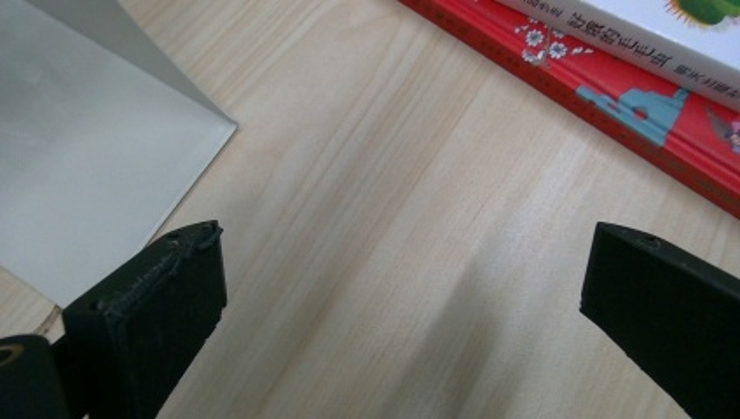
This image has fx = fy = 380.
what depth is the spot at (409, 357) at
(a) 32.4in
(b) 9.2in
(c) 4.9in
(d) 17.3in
c
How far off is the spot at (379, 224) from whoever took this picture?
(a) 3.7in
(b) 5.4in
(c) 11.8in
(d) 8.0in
b
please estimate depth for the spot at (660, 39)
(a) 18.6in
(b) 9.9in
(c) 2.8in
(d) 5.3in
d
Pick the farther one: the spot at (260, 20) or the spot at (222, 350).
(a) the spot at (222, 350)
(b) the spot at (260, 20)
b
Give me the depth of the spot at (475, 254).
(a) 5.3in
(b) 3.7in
a
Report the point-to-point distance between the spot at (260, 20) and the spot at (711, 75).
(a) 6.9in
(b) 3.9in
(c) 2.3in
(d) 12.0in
a
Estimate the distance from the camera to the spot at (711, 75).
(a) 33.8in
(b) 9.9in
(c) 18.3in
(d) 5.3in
d
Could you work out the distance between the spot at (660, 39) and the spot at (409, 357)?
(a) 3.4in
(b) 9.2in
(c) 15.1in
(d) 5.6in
d
